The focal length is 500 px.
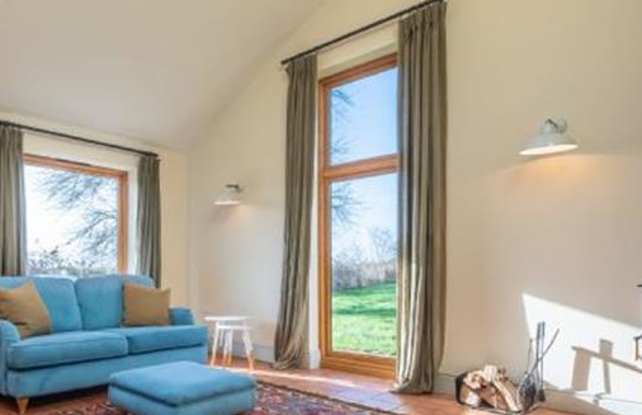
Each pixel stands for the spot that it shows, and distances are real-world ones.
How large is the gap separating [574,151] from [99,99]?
3857 mm

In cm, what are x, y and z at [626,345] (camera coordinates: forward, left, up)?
(344, -177, -85)

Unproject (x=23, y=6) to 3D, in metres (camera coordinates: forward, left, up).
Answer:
(3.40, 2.24, 1.51)

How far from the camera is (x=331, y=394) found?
3.73m

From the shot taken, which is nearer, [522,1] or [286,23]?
[522,1]

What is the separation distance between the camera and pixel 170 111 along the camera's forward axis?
5.09 metres

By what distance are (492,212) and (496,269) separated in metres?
0.41

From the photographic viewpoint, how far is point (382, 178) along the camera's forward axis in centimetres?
466

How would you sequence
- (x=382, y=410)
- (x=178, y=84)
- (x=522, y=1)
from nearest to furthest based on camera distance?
(x=382, y=410), (x=522, y=1), (x=178, y=84)

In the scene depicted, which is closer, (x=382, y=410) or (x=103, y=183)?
(x=382, y=410)

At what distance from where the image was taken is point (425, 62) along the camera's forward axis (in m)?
4.21

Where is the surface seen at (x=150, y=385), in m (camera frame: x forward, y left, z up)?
(2.46, 0.91, -0.95)

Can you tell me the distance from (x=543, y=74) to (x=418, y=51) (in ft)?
2.97

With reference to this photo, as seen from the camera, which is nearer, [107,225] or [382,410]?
[382,410]

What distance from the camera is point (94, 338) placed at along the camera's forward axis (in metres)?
3.26

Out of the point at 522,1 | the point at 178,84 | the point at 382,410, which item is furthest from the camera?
the point at 178,84

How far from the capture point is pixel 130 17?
3943mm

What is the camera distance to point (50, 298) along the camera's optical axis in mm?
3629

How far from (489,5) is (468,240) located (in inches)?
68.4

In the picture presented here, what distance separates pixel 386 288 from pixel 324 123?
1.69m

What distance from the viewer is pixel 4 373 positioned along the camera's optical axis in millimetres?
2866

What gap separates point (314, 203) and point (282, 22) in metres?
1.78

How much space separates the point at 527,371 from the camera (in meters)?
3.71
